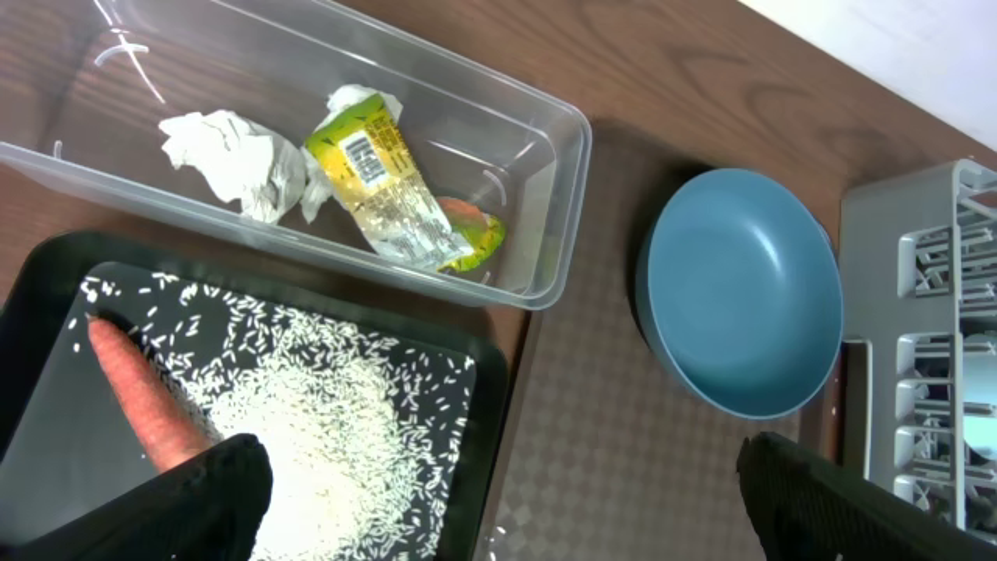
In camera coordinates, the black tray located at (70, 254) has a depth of 293 millimetres.
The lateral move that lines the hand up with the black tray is 253 millimetres to the left.
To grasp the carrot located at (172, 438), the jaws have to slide left.
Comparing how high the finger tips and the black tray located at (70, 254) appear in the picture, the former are lower.
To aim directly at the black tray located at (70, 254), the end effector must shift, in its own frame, down.
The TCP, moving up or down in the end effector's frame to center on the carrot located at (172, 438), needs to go 131 millimetres down.
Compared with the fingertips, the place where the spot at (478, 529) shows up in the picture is lower.
